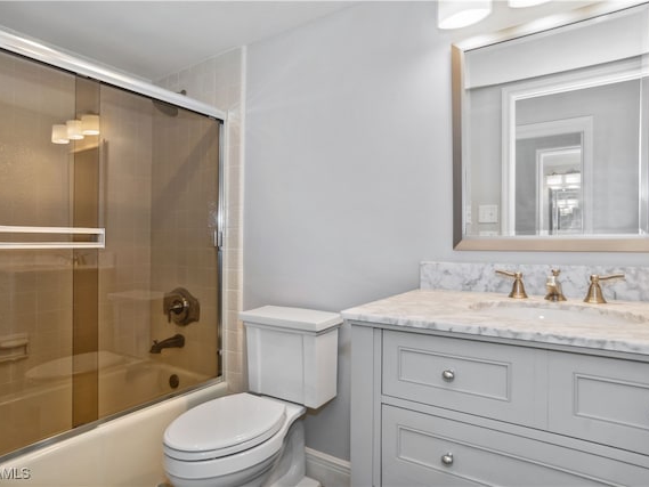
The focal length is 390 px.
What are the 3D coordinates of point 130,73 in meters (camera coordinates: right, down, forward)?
(-1.29, -1.13, 2.58)

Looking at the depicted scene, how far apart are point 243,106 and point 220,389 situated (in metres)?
1.61

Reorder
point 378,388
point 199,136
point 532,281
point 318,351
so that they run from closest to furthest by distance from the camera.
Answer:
point 378,388 < point 532,281 < point 318,351 < point 199,136

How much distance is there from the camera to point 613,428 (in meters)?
0.84

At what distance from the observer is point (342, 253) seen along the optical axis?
186 centimetres

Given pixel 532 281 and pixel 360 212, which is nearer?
pixel 532 281

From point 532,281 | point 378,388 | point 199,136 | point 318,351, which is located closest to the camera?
point 378,388

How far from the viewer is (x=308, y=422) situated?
6.44 ft

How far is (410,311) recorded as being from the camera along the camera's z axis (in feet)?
3.68

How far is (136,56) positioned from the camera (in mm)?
2335

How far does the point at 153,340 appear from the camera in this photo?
2018 mm

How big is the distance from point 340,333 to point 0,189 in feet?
4.91

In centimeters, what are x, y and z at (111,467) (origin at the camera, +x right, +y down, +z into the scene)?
(-88, 93, 161)

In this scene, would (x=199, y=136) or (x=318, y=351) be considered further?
(x=199, y=136)

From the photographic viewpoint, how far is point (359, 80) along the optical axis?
1.82 meters

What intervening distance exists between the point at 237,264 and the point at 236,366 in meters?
0.58

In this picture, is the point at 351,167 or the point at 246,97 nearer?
the point at 351,167

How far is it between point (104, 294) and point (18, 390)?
477 mm

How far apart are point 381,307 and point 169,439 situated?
2.85 feet

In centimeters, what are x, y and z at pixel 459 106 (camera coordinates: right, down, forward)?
(53, -54, 157)

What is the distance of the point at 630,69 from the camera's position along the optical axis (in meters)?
1.31

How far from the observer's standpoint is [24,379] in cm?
157

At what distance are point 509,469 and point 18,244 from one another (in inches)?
71.4
